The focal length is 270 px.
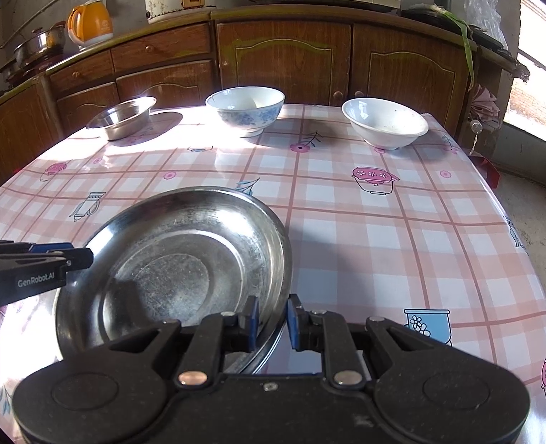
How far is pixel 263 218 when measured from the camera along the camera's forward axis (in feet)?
0.602

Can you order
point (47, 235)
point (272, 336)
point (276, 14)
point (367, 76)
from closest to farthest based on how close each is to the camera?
1. point (272, 336)
2. point (47, 235)
3. point (276, 14)
4. point (367, 76)

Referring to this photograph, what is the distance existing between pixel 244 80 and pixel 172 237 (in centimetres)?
64.4

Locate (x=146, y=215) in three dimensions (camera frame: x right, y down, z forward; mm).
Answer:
(-112, -7, 218)

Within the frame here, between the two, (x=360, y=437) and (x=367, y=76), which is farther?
(x=367, y=76)

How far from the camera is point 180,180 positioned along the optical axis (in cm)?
34.6

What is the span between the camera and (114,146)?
1.487ft

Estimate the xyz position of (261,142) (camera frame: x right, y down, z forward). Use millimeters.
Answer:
(-19, -129, 418)

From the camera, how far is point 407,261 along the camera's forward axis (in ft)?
0.764

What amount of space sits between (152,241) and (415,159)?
15.40 inches

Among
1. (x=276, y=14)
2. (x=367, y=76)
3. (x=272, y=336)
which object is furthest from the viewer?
(x=367, y=76)

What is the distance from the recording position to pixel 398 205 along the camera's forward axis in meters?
0.296

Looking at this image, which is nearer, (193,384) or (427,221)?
(193,384)

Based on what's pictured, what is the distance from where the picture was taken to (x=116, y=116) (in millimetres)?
511

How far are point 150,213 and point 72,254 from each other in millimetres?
80

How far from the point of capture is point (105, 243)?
0.199 meters

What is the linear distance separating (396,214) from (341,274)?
115 mm

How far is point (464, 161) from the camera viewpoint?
361 millimetres

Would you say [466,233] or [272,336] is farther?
[466,233]

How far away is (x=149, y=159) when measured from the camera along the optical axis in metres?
0.398

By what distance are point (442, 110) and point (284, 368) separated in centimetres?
82.1

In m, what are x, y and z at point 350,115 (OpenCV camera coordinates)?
(0.132, -0.183, 0.416)

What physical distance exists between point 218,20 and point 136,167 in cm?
52.2
